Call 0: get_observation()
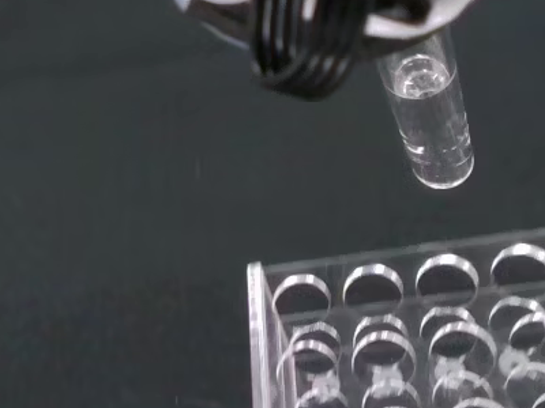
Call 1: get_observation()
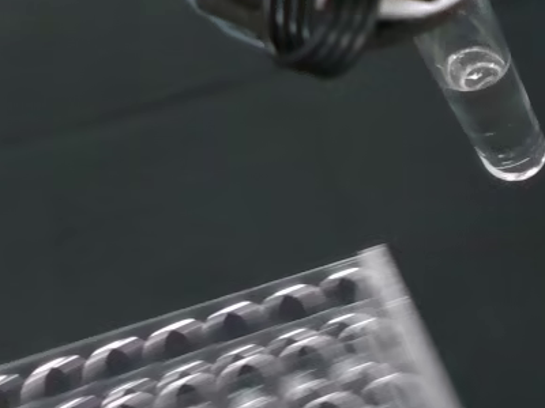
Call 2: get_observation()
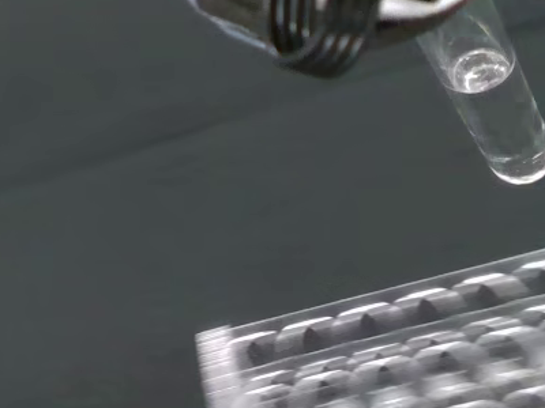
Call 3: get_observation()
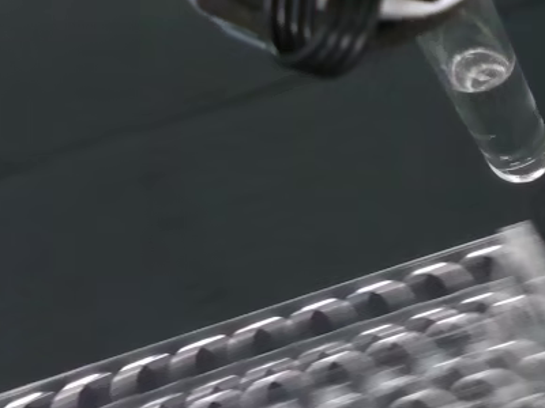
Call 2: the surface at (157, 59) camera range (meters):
0.58
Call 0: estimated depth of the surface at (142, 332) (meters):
0.36
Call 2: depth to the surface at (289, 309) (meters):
0.43
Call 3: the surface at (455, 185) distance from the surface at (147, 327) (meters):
0.18
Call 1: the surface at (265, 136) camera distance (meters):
0.50
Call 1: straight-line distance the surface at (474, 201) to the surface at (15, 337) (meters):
0.25
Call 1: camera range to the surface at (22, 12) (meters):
0.59
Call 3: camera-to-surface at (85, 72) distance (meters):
0.56
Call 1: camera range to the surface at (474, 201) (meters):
0.46
